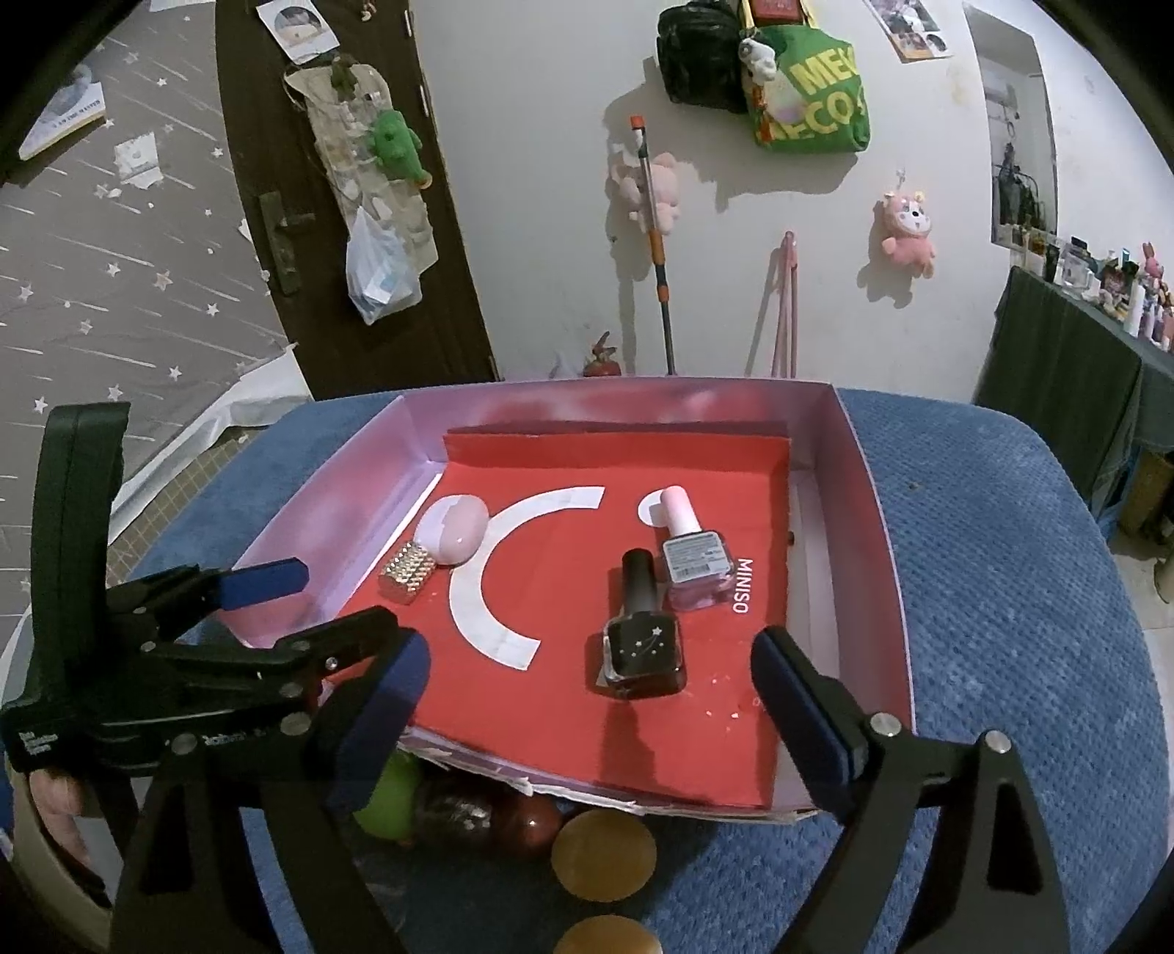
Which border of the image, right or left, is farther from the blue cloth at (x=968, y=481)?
Left.
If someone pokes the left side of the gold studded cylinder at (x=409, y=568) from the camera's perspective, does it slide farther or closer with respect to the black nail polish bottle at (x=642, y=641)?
Closer.
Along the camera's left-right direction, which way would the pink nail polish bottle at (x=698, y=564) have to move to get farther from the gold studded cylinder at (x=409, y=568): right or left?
Right.
